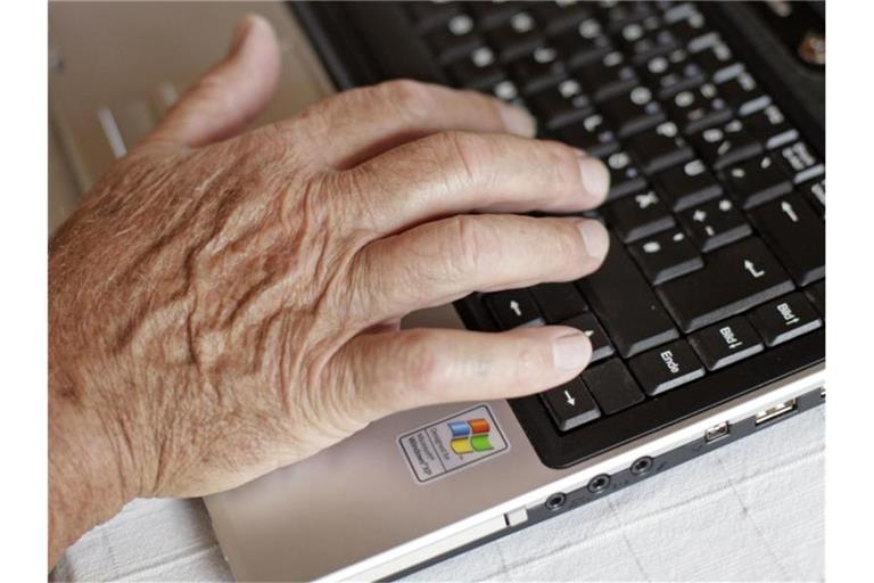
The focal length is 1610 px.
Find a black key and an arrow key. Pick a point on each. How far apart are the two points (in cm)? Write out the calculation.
Black key: pixel (726, 285), depth: about 44.1 cm
Arrow key: pixel (570, 404), depth: about 42.6 cm
Gap in the image plane: about 5.4 cm
Depth gap = 44.1 - 42.6 = 1.5 cm
Total distance = sqrt(gap in the image plane^2 + depth gap^2) = sqrt(5.4^2 + 1.5^2) = 5.6 cm
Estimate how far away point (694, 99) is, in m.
0.485
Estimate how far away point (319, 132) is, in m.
0.470
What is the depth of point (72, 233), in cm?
45.9
